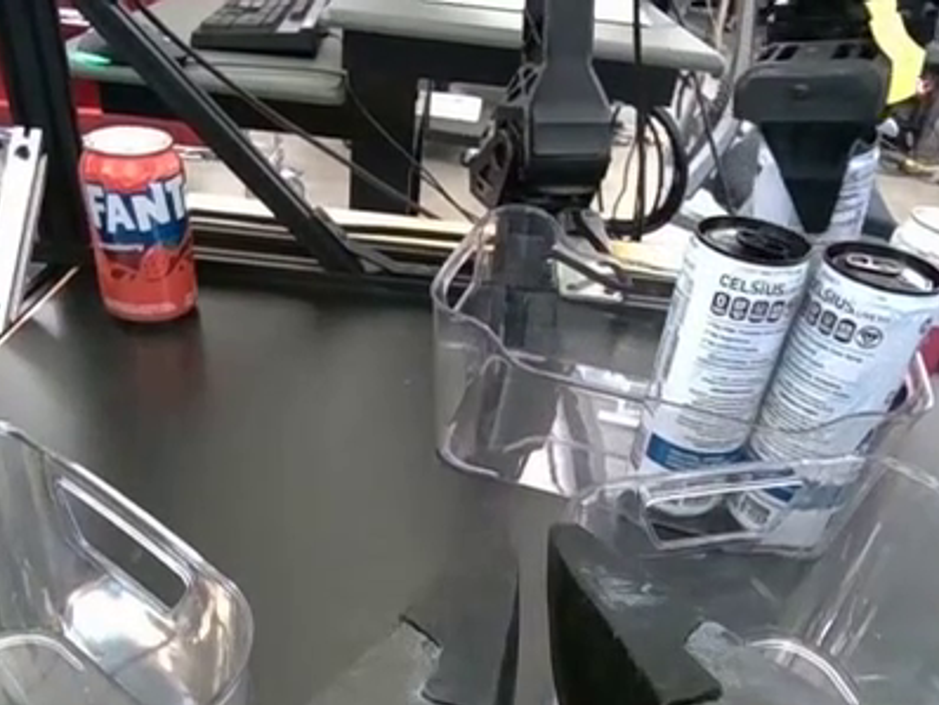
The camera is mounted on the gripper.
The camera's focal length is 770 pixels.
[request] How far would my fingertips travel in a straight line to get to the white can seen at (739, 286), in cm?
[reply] It measures 24.7 cm.
